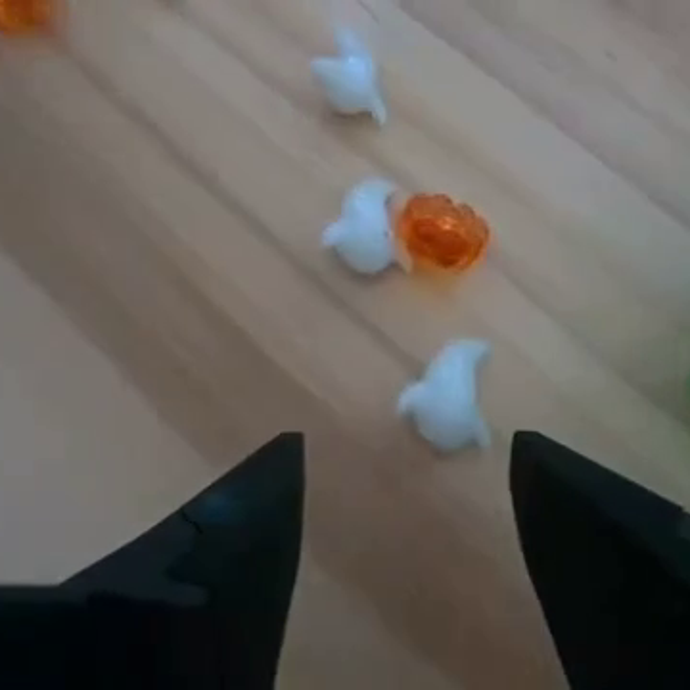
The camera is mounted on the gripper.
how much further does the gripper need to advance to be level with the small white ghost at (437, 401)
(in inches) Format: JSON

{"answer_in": 1.4}

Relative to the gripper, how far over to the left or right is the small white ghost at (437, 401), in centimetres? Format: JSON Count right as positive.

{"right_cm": 1.0}

